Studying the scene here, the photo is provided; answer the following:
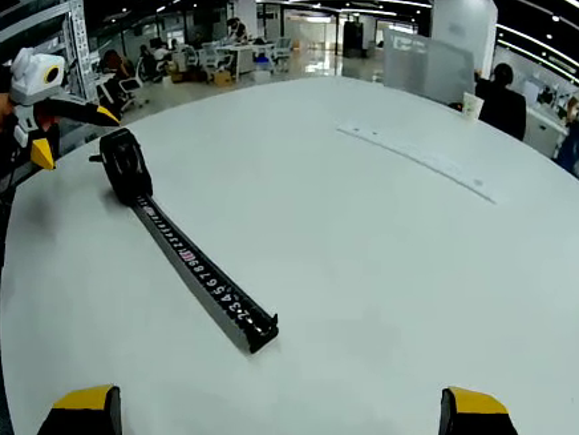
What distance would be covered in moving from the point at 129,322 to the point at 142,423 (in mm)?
83

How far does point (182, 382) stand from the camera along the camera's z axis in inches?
5.90

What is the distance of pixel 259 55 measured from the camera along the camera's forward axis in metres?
4.213

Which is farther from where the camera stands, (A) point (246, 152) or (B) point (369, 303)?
(A) point (246, 152)

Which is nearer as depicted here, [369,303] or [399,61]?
[369,303]

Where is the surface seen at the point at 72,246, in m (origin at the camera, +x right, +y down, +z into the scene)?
(-0.248, 0.025, 0.251)

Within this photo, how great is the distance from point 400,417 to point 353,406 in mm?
32

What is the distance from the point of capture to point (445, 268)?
229 mm

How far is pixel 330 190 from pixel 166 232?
0.597 feet

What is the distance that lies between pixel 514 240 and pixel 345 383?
0.275 meters

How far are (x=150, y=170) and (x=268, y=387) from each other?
0.339 metres

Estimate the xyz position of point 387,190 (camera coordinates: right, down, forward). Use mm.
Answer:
(116, -34, 322)

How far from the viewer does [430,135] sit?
493 mm

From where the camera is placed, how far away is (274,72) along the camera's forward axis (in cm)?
442.4

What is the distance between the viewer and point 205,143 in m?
0.436

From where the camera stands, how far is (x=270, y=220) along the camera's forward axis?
278 mm

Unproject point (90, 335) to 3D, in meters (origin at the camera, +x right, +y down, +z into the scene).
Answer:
(-0.160, 0.090, 0.169)

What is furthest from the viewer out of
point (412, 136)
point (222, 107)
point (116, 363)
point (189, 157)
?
point (222, 107)

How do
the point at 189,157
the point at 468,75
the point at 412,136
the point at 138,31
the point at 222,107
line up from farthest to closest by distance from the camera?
1. the point at 138,31
2. the point at 468,75
3. the point at 222,107
4. the point at 412,136
5. the point at 189,157

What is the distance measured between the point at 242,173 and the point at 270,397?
26.8 centimetres

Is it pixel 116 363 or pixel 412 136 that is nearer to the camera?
pixel 116 363

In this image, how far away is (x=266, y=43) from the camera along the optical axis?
428.6 centimetres

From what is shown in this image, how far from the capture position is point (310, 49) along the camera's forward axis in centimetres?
481.6
